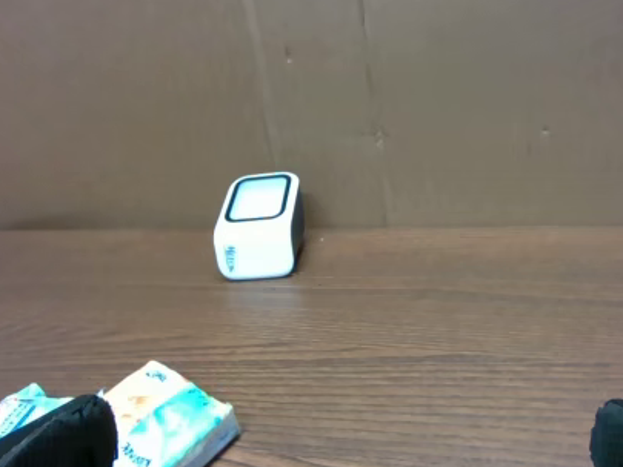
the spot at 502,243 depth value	56.0 cm
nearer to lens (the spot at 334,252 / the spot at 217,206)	The spot at 334,252
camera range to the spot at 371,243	61.9 cm
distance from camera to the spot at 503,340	40.1 cm
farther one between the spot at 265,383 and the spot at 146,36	The spot at 146,36
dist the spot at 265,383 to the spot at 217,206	39.3 cm
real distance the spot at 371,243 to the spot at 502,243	15.7 cm
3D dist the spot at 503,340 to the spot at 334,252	25.8 cm
